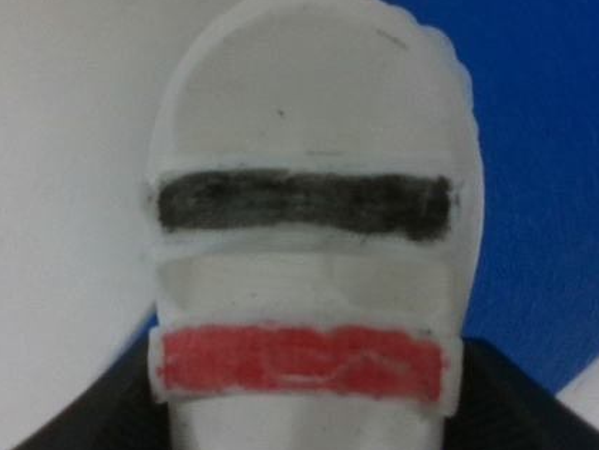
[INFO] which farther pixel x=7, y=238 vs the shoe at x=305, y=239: pixel x=7, y=238
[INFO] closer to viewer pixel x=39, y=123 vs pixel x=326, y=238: pixel x=326, y=238
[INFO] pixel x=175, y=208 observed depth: 3.5 inches
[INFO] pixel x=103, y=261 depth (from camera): 7.0 inches
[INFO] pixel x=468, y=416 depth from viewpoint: 4.3 inches
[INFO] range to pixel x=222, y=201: 3.4 inches
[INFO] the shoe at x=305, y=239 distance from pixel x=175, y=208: 0.7 inches
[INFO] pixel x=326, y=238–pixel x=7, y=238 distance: 5.0 inches
